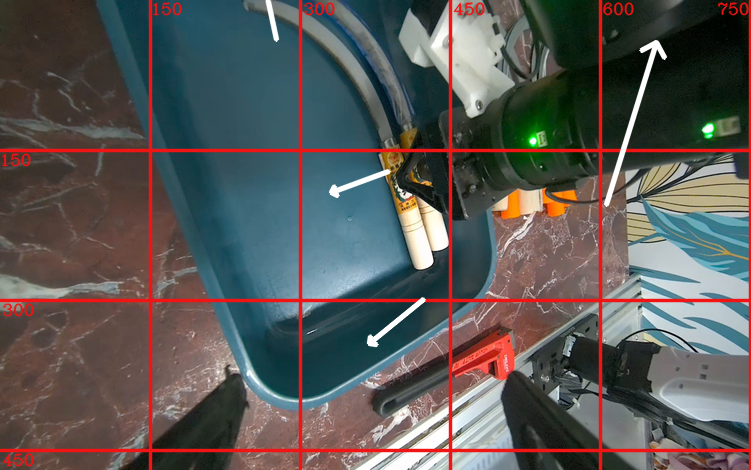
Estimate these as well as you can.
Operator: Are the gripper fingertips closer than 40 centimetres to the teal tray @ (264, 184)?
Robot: Yep.
